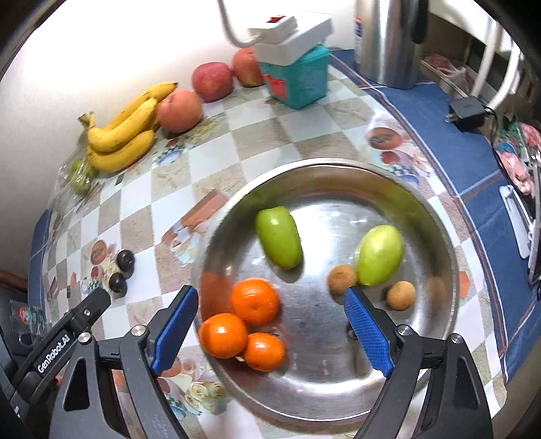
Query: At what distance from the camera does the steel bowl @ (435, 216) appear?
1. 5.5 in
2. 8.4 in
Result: 1.
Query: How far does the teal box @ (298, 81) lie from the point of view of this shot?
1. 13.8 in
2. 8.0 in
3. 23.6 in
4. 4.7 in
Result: 2.
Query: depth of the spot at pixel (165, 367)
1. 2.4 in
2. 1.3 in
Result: 1.
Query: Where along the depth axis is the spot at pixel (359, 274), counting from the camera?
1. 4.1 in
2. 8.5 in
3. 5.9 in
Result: 3.
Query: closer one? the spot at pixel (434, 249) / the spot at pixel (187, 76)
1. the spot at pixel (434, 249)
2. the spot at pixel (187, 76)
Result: 1.
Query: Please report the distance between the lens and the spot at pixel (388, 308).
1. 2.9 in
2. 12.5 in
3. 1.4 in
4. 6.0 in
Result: 4.
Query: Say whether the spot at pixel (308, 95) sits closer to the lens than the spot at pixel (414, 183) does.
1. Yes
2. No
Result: 2.
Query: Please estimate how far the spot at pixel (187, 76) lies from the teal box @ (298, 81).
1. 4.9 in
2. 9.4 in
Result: 2.
